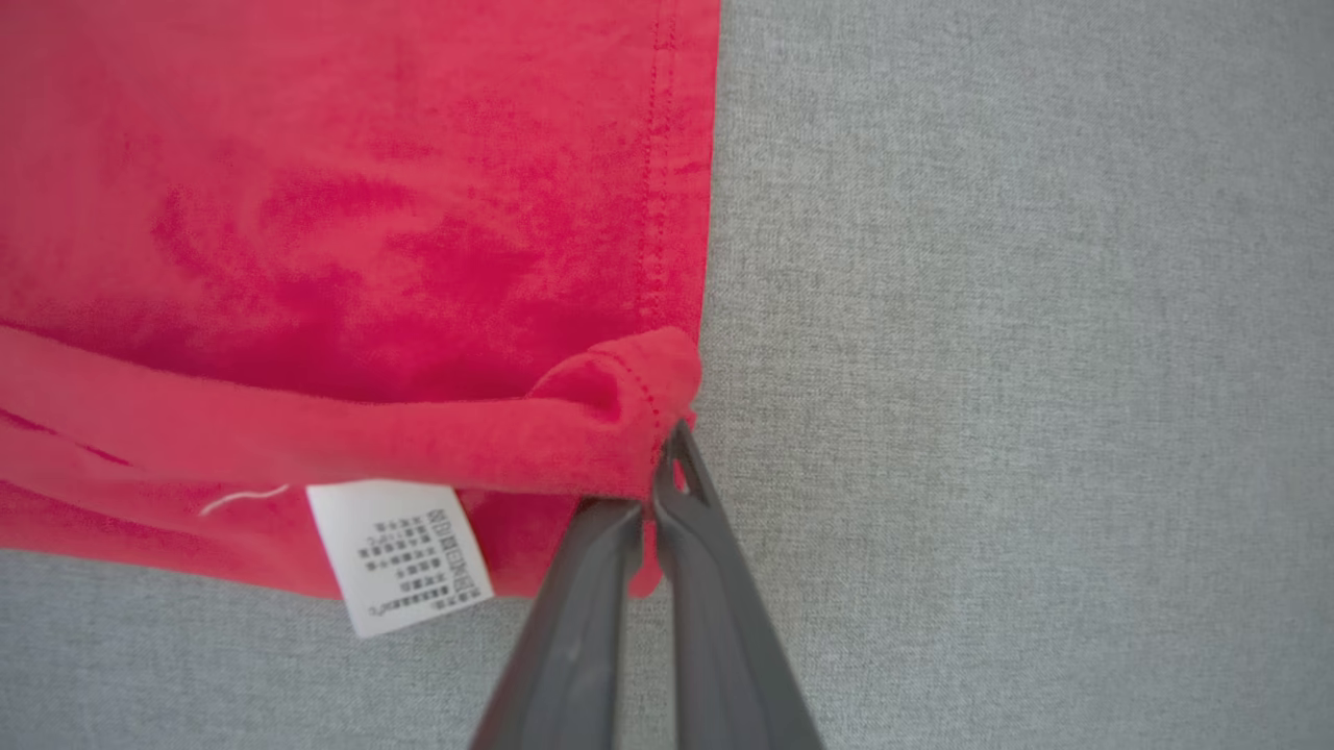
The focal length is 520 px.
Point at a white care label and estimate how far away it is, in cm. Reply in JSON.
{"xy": [400, 552], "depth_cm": 9.3}
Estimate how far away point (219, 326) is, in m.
0.12
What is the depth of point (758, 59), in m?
0.15
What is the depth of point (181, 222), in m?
0.12
